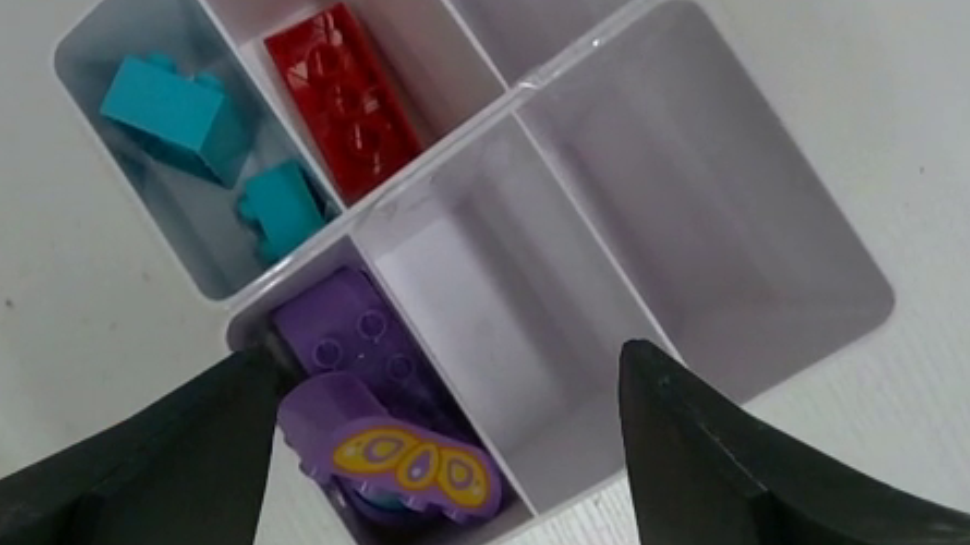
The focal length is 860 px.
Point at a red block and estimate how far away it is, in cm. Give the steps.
Pixel: (325, 59)
Edges: (306, 122), (388, 80)
Size in pixels = sqrt((388 - 306)^2 + (122 - 80)^2) = 92 px
True size: about 3.3 cm
Distance from the camera = focal length * true size / size in pixels = 860 * 3.3 / 92 = 30.8 cm
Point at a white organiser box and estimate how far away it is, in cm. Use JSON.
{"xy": [607, 190], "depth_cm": 32.0}
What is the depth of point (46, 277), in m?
0.309
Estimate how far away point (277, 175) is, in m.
0.287
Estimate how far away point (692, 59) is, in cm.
21.8
